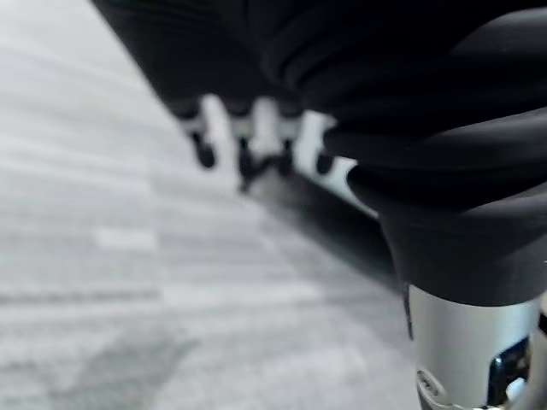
Quick check: how far is the surface at column 508, row 32 from the surface at column 497, row 345? Round it. Tell me briefly.

Just about 4 in.

Quick check: how far is the surface at column 498, row 276 from the surface at column 245, row 88? Round it. Tell me briefly.

Just about 4 in.

Quick check: how far is the surface at column 451, row 313 from the surface at column 334, row 41? Round it. Tell me briefly.

Just about 3 in.

Looking at this photo, what's the depth of the surface at column 497, row 345? Round it. Tell me briefly.

3 in from the camera.

Estimate depth: the surface at column 498, row 276. Round it. Tell me briefly.

Maybe 3 in.

Please compare the surface at column 245, row 88 and the surface at column 277, row 16 and say which is nearer to the camera. Answer in a sentence.

The surface at column 277, row 16 is closer to the camera.

Please tell me the depth of the surface at column 508, row 32 as seen from the camera. Round it. Tell me briefly.

2 in from the camera.

